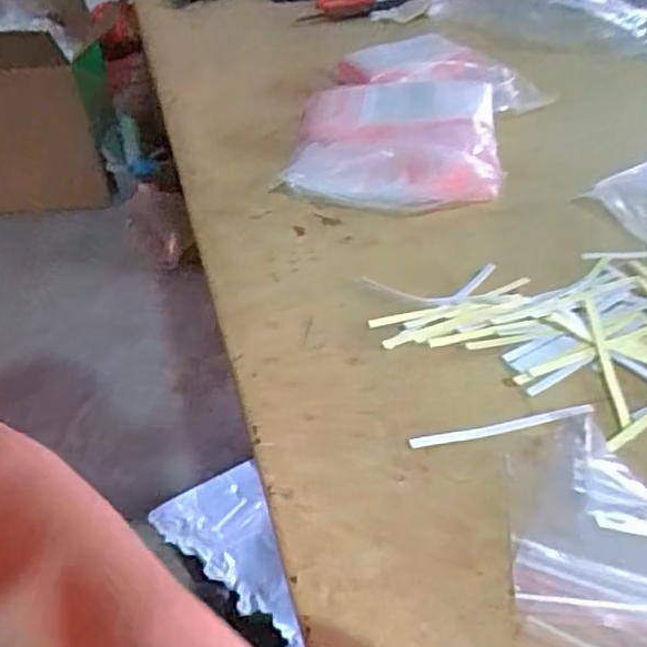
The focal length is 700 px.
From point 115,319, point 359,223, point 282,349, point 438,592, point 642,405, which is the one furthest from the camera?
point 115,319

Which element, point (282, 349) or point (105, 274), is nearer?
point (282, 349)

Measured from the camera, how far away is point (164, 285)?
1.676 meters

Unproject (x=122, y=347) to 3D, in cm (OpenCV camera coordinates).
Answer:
(-47.7, 5.8, 164.7)

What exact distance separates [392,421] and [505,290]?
0.427 feet

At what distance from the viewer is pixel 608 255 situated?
0.473m

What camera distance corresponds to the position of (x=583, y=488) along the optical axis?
322mm

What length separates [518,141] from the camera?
62.0 centimetres

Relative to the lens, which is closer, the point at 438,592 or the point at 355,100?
the point at 438,592

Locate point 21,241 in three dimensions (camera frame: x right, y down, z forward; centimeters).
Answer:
(-83.4, -22.7, 191.8)

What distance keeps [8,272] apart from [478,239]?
1717 millimetres

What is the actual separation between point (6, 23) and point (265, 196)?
1512mm

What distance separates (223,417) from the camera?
139.0 cm

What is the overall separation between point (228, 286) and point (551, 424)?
22.2 centimetres

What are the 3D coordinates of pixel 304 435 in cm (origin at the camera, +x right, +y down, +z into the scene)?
(-1.0, 5.9, 36.5)

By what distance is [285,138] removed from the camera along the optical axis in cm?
64.0

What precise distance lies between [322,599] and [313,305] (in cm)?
20.5

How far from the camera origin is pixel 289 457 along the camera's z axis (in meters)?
0.353

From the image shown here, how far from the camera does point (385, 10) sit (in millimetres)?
869

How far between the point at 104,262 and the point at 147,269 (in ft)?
0.501

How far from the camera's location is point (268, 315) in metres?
0.444

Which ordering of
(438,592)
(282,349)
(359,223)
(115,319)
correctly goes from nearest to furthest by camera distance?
(438,592)
(282,349)
(359,223)
(115,319)

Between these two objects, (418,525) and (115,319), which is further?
(115,319)
